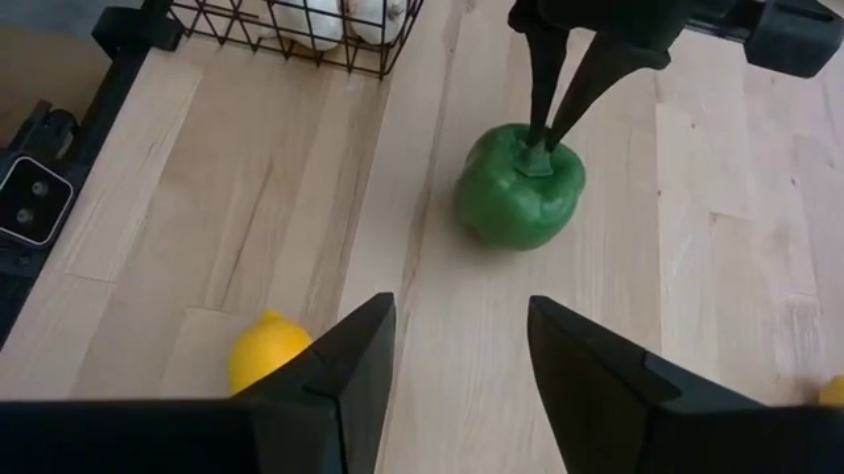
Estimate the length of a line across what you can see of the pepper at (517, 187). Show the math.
Actual span ≈ 7.2 cm
Opposite edges: (464, 166), (574, 211)
Span in pixels = sqrt((574 - 464)^2 + (211 - 166)^2) = 119 px
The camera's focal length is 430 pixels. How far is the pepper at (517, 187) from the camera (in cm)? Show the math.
Distance = focal length * actual span / span in pixels = 430 * 7.2 / 119 = 26.0 cm
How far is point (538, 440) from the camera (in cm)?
27.7
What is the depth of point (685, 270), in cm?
33.4
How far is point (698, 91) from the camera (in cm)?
39.7
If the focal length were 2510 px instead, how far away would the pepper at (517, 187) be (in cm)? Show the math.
Distance = focal length * actual span / span in pixels = 2510 * 7.2 / 119 = 151.9 cm
